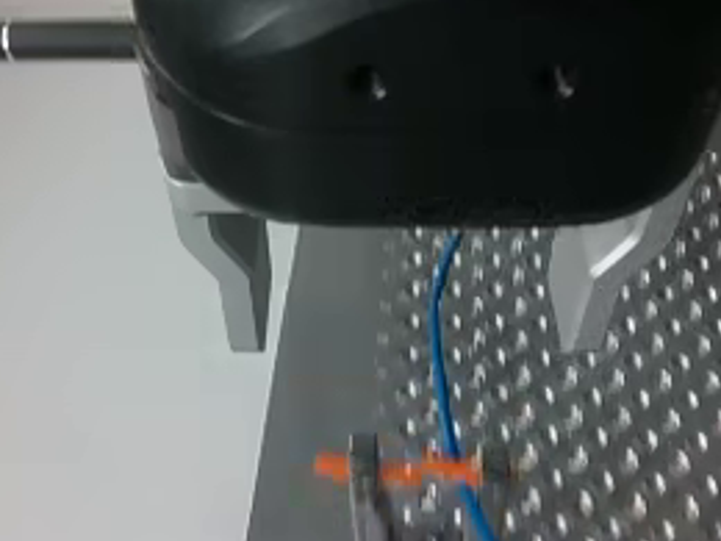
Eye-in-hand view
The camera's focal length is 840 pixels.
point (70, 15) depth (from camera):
1.892m
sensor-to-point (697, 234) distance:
0.431m
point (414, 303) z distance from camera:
0.408m
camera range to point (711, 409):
0.359m
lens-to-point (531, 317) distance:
0.398m
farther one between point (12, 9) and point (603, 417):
Point (12, 9)
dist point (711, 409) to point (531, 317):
0.087m
